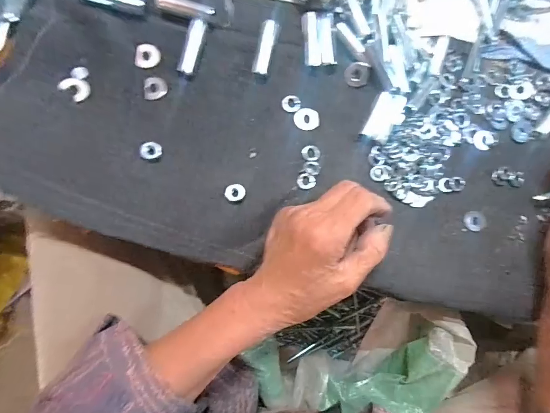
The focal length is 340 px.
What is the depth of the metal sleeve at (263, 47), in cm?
27.8
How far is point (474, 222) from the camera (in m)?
0.310
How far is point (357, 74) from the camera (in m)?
0.290
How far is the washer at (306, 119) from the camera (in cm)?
28.8
